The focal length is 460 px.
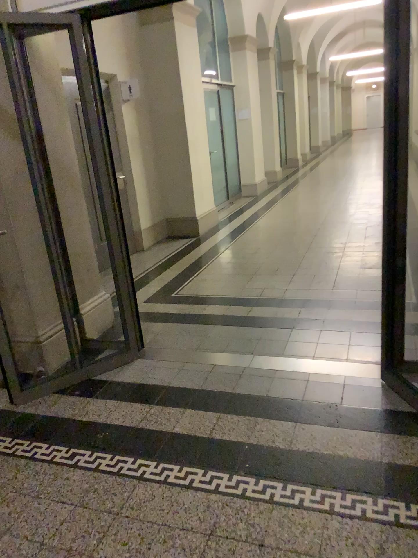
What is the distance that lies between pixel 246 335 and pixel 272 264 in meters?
1.62

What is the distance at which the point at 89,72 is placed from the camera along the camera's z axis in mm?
2631

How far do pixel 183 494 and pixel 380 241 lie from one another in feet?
5.02

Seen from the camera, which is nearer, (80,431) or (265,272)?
(80,431)

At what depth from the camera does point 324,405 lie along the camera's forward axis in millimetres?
2426

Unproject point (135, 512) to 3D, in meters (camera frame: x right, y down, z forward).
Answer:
(-0.30, 0.97, 1.88)

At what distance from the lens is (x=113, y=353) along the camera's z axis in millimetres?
3234

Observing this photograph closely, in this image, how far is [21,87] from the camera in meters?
2.73

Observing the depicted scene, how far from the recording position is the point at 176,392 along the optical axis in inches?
106

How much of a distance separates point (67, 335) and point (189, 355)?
851 mm

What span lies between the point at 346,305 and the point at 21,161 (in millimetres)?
2524

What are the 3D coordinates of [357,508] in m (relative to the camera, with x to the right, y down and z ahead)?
(0.57, 0.90, 1.78)

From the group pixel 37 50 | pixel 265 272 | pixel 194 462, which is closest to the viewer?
pixel 194 462

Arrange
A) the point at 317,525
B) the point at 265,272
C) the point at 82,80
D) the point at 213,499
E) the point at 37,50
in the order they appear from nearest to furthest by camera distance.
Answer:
1. the point at 317,525
2. the point at 213,499
3. the point at 82,80
4. the point at 37,50
5. the point at 265,272

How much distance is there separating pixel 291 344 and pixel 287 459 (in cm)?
113

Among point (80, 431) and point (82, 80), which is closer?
point (80, 431)

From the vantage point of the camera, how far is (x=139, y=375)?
2.95 meters

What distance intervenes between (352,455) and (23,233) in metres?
2.26

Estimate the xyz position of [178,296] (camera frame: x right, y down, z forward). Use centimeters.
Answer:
(-27, 22, 424)

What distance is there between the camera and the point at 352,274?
4199 mm

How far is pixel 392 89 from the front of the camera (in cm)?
217

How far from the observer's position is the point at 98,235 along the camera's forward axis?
358 centimetres

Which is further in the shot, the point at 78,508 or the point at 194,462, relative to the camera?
the point at 194,462
